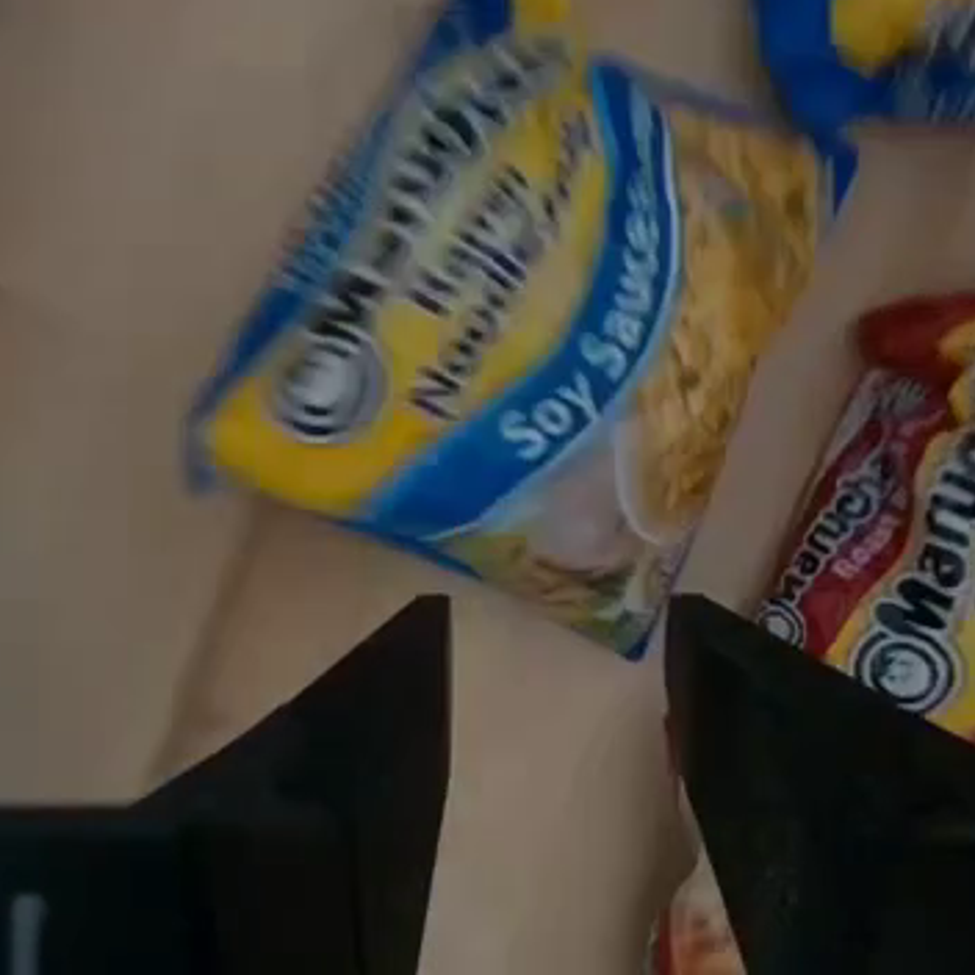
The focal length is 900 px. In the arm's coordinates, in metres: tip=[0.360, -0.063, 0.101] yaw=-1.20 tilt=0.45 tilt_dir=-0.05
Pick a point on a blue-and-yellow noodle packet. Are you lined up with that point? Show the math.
Blue-and-yellow noodle packet: pixel (477, 389)
Going straight down, the gripper lands at: (448, 592)
Gap right in the picture ≈ -0.001 m
Gap up in the picture ≈ 0.040 m
Picture right, in the arm's axes = (cos(yaw), sin(yaw)) = (cos(-1.20), sin(-1.20)) = (0.362, -0.932)
Picture up, in the arm's axes = (-sin(yaw), cos(yaw)) = (0.932, 0.362)
Move = gap right · picture right + gap up · picture up = -0.001 · (0.362, -0.932) + 0.040 · (0.932, 0.362) = (0.037, 0.015) m
Goal = tip + move = (0.360, -0.063) + (0.037, 0.015) = (0.397, -0.048) m
Distance to move = √(0.037² + 0.015²) = 0.040 m
Lined up (within 0.02 m)? 0.040 ≥ 0.02, so no
